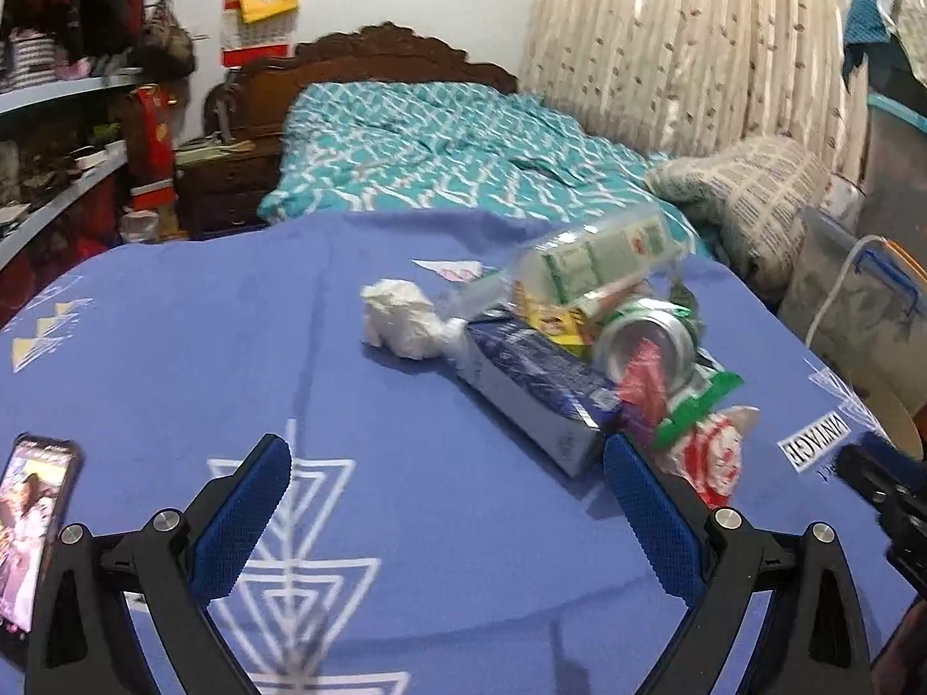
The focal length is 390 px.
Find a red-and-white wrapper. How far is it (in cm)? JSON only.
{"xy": [715, 458], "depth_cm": 16.8}
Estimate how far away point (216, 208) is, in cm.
144.8
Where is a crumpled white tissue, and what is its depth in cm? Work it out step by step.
Position in the image: (399, 317)
Edge pixels: (363, 302), (459, 341)
Size in pixels = √((459 - 363)² + (341 - 302)²) = 104 px
True size ≈ 7.4 cm
Depth = focal length · true size / size in pixels = 390 · 7.4 / 104 = 27.8 cm
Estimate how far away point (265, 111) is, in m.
1.614
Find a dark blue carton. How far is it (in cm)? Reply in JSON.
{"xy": [531, 387], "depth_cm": 21.8}
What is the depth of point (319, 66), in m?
1.603
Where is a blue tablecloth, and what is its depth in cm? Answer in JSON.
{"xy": [397, 465], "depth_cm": 21.3}
